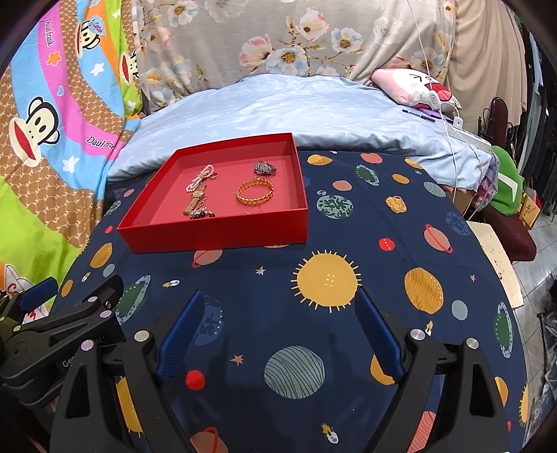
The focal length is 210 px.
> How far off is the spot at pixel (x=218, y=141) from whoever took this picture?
15.1 inches
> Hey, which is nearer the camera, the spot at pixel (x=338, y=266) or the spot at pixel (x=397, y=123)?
The spot at pixel (x=338, y=266)
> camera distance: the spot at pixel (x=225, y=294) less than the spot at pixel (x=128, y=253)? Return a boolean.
True
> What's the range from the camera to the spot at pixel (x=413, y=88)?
25.3 inches
